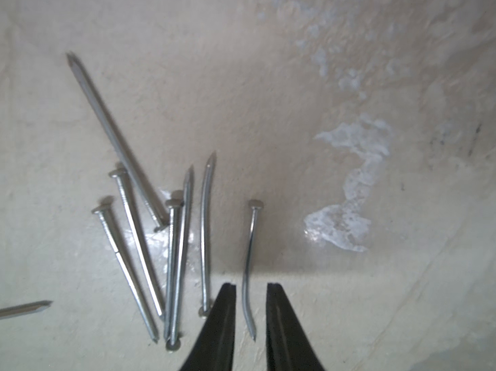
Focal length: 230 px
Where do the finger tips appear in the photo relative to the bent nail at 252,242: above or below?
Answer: below
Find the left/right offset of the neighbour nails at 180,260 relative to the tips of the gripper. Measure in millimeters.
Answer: left: 35 mm
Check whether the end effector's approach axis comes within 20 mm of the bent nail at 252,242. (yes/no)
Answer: yes
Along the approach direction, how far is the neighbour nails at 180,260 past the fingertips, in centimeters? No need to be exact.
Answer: 2 cm
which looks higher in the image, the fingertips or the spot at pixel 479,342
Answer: the fingertips
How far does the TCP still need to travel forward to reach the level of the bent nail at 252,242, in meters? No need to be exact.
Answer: 0.02 m
